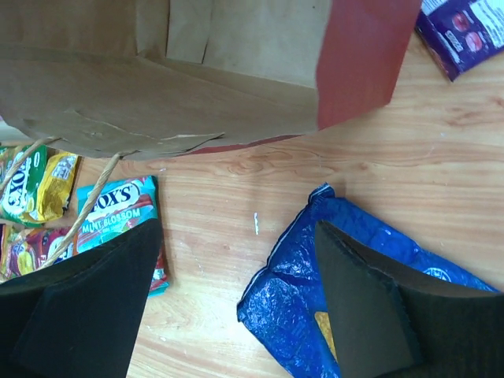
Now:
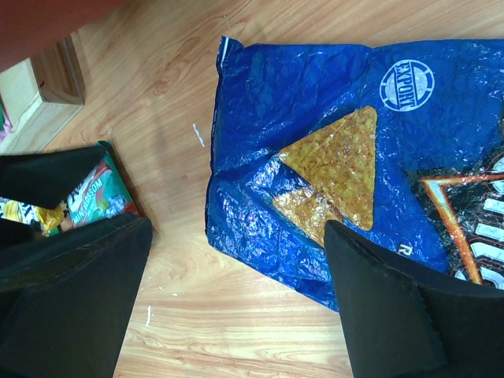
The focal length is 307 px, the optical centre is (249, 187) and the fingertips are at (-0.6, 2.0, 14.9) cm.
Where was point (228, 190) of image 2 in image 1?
[278, 287]
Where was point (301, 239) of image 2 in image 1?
[321, 348]
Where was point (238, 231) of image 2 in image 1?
[273, 320]
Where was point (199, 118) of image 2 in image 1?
[263, 212]
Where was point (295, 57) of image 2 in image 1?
[369, 225]
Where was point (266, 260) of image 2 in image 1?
[284, 350]
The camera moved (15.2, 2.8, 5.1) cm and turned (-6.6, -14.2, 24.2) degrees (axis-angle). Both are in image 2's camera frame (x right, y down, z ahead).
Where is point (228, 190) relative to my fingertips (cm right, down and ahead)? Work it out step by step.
Match in image 1: (278, 287)
Lens distortion: small
Corrected for the turn = (278, 287) rotated by (6.6, 14.2, -24.2) degrees = (388, 218)
Parallax in x = 388 - 228 = 160 px
Pixels from centre = 388 - 249 = 139 px
Depth = (focal length × move right - pixels from centre × move ahead) / parallax = (307 × 15.2 - 139 × 5.1) / 160 = (4666.4 - 708.9) / 160 = 3957.5 / 160 = 24.7 cm
Right of the camera = (x - centre x) × depth / focal length = (228 - 249) × 24.7 / 307 = -1.7 cm
Down from the camera = (y - centre y) × depth / focal length = (190 - 187) × 24.7 / 307 = 0.2 cm
From the fingertips = (right, down, depth) - fingertips = (-1.7, 0.2, 24.7) - (-0.6, 2.0, 14.9) = (-1.1, -1.8, 9.8) cm
Between the fingers? no
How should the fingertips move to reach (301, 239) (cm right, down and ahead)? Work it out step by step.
Match in image 1: (321, 348)
Lens distortion: small
Corrected for the turn = (321, 348) rotated by (6.6, 14.2, -24.2) degrees = (460, 260)
Parallax in x = 460 - 301 = 159 px
Pixels from centre = 460 - 249 = 211 px
Depth = (focal length × move right - pixels from centre × move ahead) / parallax = (307 × 15.2 - 211 × 5.1) / 159 = (4666.4 - 1076.1) / 159 = 3590.3 / 159 = 22.6 cm
Right of the camera = (x - centre x) × depth / focal length = (301 - 249) × 22.6 / 307 = 3.8 cm
Down from the camera = (y - centre y) × depth / focal length = (239 - 187) × 22.6 / 307 = 3.8 cm
From the fingertips = (right, down, depth) - fingertips = (3.8, 3.8, 22.6) - (-0.6, 2.0, 14.9) = (4.4, 1.8, 7.7) cm
Between the fingers? no
